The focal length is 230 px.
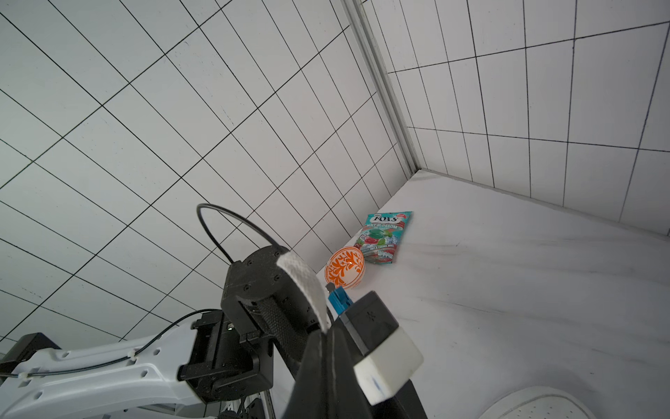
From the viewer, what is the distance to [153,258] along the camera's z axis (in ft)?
1.775

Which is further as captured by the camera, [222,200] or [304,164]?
[304,164]

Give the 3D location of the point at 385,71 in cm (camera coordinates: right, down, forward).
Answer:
(16.2, -34.8, 63.4)

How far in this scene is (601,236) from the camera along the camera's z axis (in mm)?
403

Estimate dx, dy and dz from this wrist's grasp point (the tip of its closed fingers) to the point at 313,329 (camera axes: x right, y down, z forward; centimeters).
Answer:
(-1.2, 5.1, 11.8)

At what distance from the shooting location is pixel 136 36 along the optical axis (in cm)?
41.6

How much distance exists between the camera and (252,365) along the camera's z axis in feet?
0.732

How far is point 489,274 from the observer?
18.14 inches

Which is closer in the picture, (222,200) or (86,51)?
(86,51)

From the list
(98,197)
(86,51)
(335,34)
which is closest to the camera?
(86,51)

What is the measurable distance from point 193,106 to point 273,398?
0.632 meters

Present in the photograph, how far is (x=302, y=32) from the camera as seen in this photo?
1.771 ft

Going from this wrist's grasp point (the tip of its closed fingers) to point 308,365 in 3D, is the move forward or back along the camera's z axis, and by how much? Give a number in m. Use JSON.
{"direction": "back", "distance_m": 0.022}

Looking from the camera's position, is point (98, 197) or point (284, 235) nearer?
point (98, 197)

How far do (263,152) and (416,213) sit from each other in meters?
0.442

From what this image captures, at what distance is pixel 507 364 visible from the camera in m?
0.367

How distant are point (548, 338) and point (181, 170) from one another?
726 millimetres

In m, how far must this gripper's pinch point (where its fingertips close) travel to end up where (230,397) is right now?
0.213

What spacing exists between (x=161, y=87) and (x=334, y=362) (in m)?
0.565

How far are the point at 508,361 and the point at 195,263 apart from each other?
0.660m

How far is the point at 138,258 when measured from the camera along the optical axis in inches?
20.68

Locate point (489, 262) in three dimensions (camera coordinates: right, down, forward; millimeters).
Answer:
(334, 100, 476)

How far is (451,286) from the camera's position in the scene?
0.486 metres

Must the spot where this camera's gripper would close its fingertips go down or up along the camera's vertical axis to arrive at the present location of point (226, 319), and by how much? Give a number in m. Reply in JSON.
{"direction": "down", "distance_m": 0.060}

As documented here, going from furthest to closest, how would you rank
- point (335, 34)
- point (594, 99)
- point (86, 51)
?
point (335, 34) > point (86, 51) > point (594, 99)

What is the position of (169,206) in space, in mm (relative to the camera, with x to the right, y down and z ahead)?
(-347, -7, 522)

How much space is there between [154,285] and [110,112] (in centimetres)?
35.9
